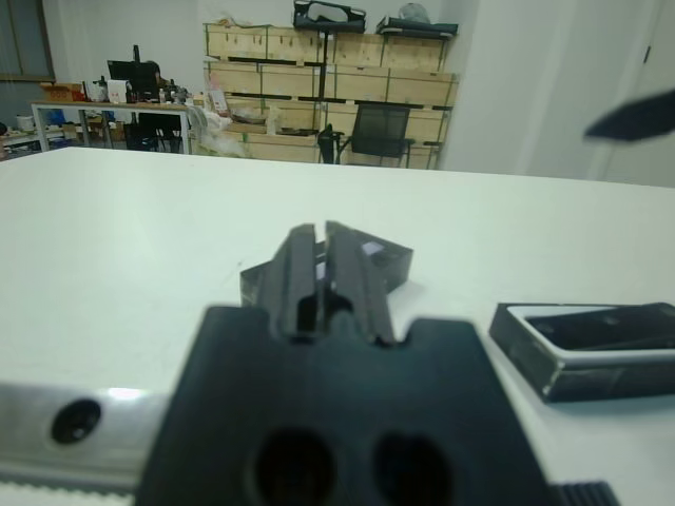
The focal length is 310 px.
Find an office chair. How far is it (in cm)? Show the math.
Position in the image: (379, 131)
Endpoints: (365, 153), (367, 105)
Apparent span = √((367 − 365)² + (153 − 105)²) = 48 px
Physical span ≈ 33.5 cm
Distance = focal length × physical span / apparent span = 310 × 33.5 / 48 = 216.4 cm
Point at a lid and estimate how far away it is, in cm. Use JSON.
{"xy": [385, 258], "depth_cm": 21.0}
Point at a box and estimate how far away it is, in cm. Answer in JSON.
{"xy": [548, 364], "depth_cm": 13.7}
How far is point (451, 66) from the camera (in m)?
2.37
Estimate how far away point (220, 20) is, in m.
2.47
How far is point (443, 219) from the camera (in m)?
0.37
